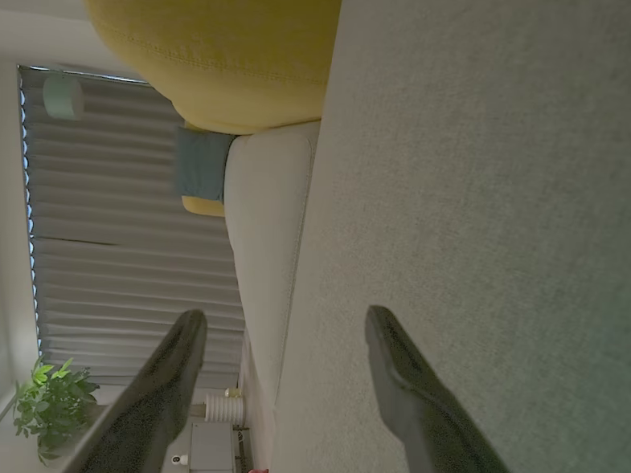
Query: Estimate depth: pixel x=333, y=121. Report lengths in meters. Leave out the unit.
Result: 0.354
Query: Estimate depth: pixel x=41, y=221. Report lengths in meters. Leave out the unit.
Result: 3.470
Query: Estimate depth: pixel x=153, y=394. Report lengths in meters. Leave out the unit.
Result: 0.073
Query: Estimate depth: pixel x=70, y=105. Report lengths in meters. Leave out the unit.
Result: 2.875
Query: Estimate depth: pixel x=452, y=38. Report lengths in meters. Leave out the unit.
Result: 0.194
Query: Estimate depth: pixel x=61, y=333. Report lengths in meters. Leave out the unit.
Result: 3.687
